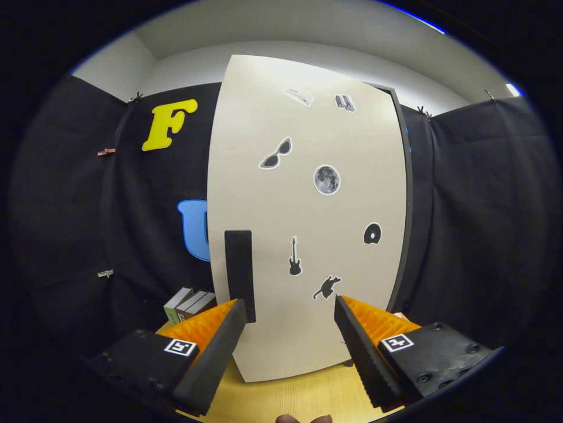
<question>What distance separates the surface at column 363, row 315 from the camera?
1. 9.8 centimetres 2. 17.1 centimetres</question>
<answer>1</answer>
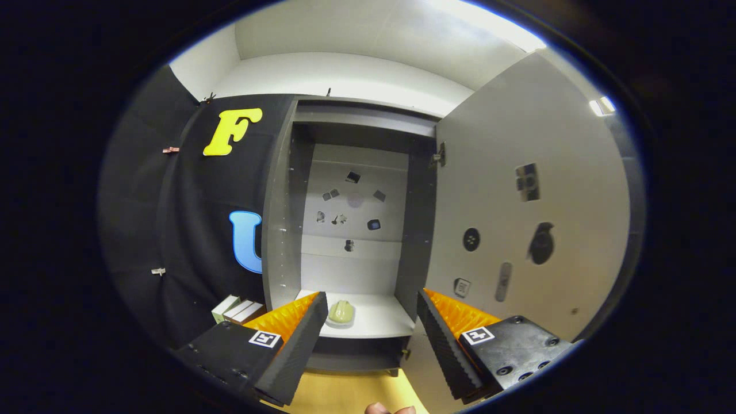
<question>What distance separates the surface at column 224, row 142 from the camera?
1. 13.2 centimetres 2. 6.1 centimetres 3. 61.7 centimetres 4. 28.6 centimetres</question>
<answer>3</answer>
